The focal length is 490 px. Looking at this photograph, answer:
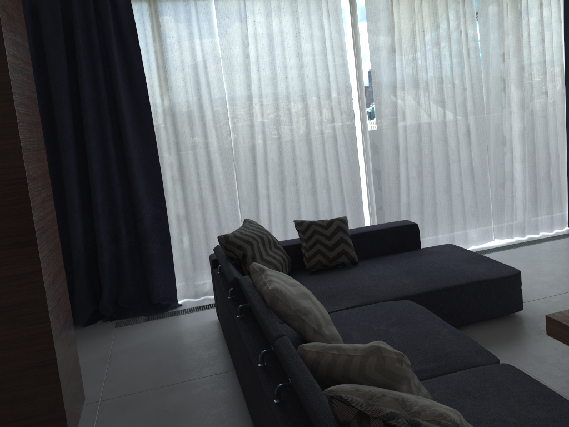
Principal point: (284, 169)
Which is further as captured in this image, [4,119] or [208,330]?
[208,330]

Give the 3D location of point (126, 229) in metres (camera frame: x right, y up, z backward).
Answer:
(-1.25, -0.48, -3.88)

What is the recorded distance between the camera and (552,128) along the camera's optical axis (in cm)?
484

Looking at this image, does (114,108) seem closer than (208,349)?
No

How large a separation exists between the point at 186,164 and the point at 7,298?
6.55ft

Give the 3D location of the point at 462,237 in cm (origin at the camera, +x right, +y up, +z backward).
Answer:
(168, -64, -465)

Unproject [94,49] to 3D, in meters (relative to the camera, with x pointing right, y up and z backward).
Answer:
(-1.43, 0.90, -3.69)

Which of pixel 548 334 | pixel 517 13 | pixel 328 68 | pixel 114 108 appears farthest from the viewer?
pixel 517 13

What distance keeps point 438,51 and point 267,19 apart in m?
1.57

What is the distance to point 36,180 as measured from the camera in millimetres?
2329

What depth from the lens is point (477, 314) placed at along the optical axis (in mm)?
3048

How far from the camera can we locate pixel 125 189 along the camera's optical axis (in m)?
3.89

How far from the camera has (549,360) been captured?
8.52ft

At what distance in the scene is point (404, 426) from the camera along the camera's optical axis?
1.17 m

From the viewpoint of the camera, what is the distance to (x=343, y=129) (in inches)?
170

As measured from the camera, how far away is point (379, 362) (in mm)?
1579

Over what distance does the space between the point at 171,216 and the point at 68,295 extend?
1.42m

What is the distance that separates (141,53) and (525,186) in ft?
12.3

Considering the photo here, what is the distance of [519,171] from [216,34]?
3137 mm

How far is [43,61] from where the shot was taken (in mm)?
3668

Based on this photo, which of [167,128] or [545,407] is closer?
[545,407]

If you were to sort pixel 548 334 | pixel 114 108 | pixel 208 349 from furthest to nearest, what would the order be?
pixel 114 108 → pixel 208 349 → pixel 548 334

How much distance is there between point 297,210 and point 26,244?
7.98 ft
